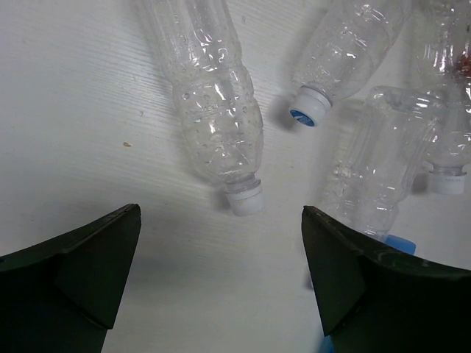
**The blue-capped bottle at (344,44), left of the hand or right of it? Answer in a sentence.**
For alignment with the blue-capped bottle at (344,44), the direction of travel is right.

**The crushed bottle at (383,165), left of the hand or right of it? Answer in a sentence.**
For alignment with the crushed bottle at (383,165), the direction of travel is right.

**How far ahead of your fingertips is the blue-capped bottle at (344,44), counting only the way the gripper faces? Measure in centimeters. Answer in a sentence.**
The along-axis distance from the fingertips to the blue-capped bottle at (344,44) works out to 15.5 centimeters.

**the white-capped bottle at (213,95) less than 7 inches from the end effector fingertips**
yep

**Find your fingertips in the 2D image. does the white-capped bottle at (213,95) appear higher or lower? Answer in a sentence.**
In the 2D image, the white-capped bottle at (213,95) appears higher than the fingertips.

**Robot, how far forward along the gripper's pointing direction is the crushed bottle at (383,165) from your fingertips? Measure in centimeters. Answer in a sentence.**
The gripper's remaining advance to be level with the crushed bottle at (383,165) is 10.5 centimeters.

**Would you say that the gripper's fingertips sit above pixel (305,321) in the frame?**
Yep.

